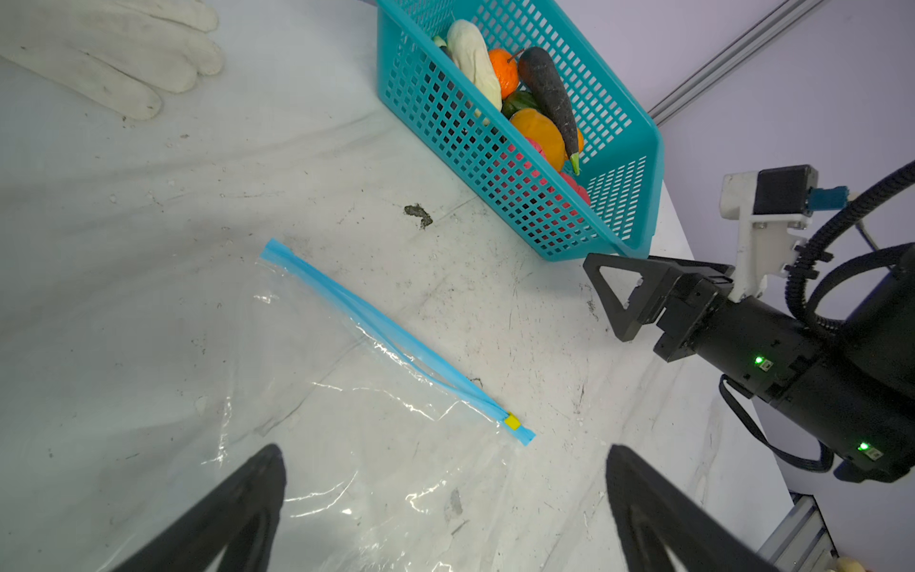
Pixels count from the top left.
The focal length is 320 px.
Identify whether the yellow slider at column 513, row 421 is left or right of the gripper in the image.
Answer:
Right.
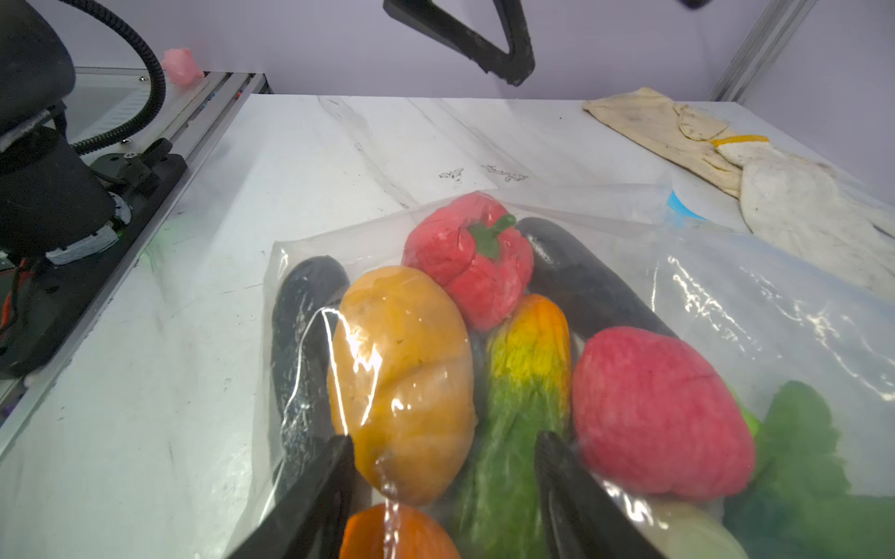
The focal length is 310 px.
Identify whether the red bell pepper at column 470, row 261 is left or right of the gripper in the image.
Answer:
Right.
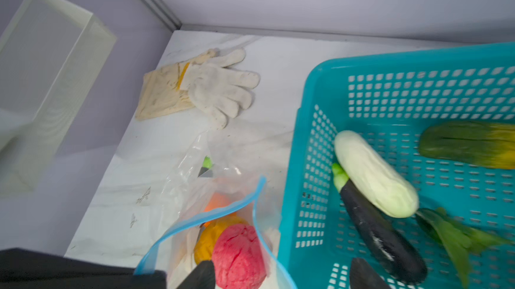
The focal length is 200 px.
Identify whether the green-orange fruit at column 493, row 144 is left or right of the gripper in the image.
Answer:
Right.
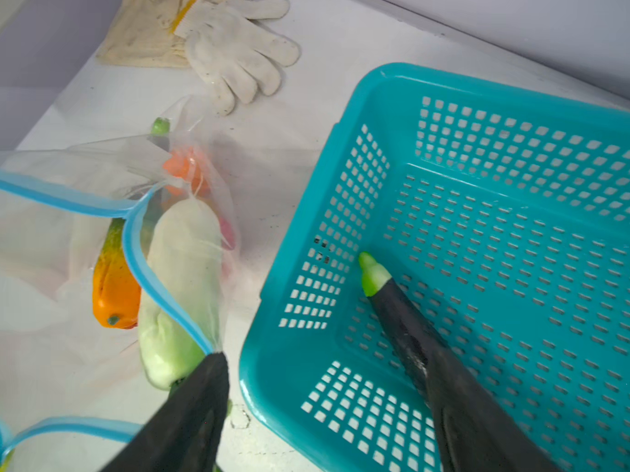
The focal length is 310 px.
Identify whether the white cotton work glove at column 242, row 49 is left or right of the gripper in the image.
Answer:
Left.
